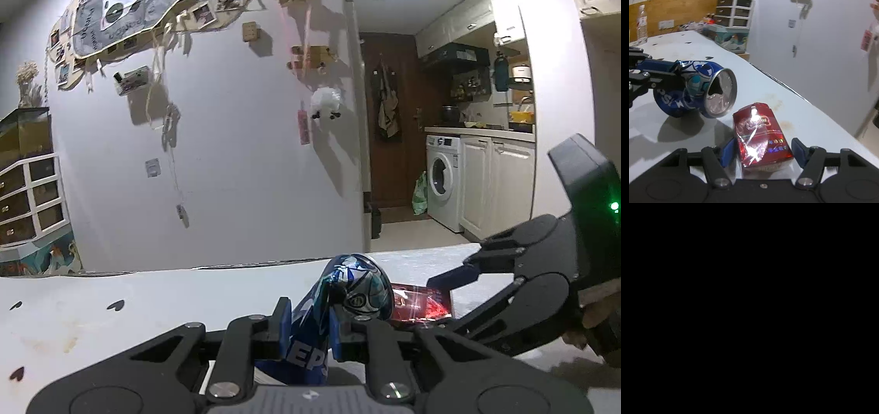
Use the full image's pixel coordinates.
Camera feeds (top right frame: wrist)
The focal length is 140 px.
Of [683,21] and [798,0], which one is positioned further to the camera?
[683,21]

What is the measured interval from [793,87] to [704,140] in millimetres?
863

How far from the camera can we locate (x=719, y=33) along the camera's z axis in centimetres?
107.4

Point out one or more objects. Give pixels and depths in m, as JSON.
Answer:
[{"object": "crumpled red cigarette pack", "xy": [762, 137], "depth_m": 0.128}, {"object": "white counter", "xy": [666, 126], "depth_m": 0.178}, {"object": "crushed blue soda can", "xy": [694, 89], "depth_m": 0.127}]

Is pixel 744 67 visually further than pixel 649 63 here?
Yes

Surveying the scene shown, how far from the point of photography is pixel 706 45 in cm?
54.2

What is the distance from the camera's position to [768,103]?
25.2 centimetres

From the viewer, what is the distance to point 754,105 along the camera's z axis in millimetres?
158

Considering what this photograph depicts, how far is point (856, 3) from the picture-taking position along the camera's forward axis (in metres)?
0.440

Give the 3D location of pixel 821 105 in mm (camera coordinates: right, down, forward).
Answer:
(410, 23, 794)

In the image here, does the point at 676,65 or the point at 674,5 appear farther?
the point at 674,5

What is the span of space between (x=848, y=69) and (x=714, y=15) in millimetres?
1263

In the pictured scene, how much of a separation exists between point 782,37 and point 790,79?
307mm

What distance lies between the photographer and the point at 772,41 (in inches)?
39.80

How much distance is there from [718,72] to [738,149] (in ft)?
0.247

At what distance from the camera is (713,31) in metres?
1.099

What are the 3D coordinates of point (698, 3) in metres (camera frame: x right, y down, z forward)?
(-0.633, -1.082, 1.212)

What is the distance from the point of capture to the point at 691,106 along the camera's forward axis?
14.4 cm
